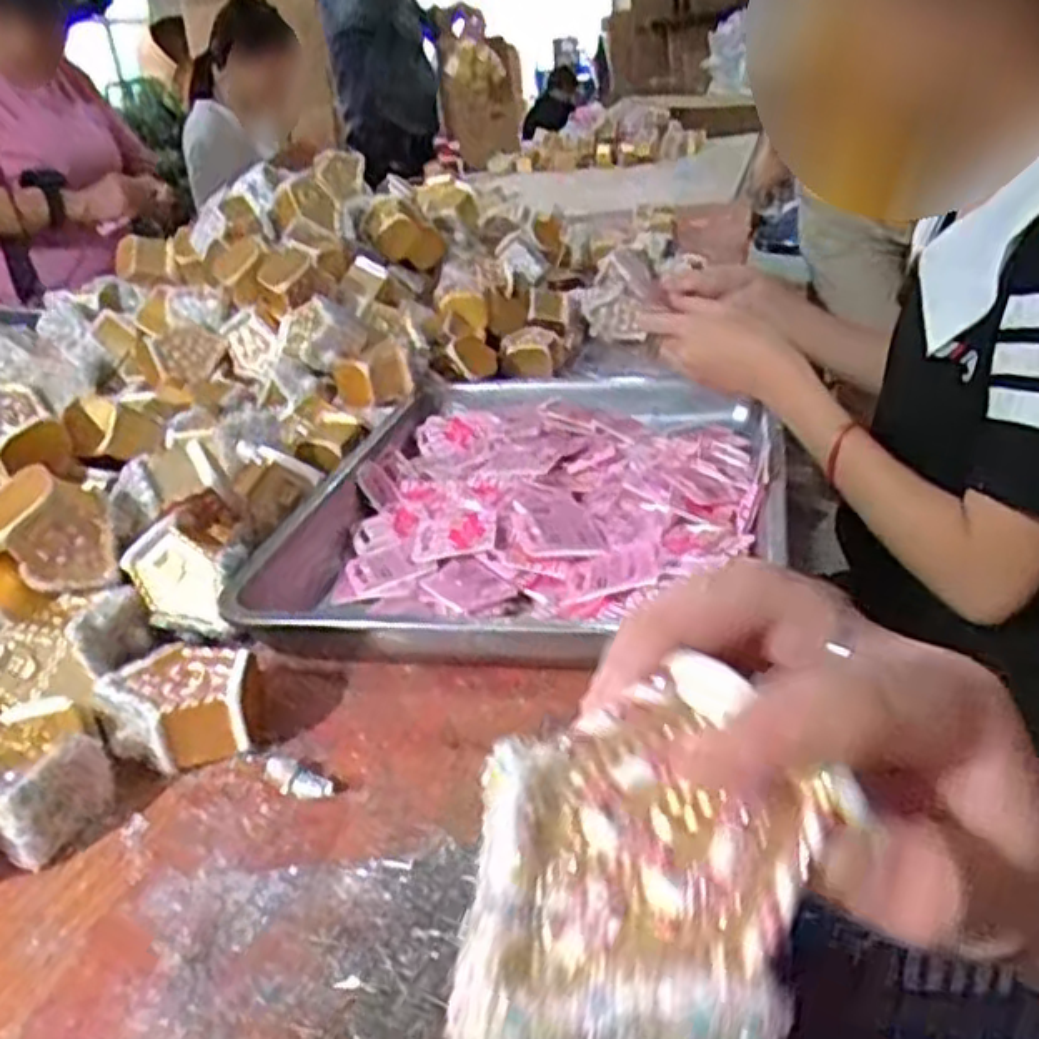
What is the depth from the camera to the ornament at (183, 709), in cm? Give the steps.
Opposite edges: (94, 705), (244, 705)
Physical size across the line of sight ≈ 8.4 cm
Apparent size = 244 - 94 = 150 px
Focal length ≈ 1000 px
Distance = focal length * physical size / apparent size = 1000 * 8.4 / 150 = 56.0 cm
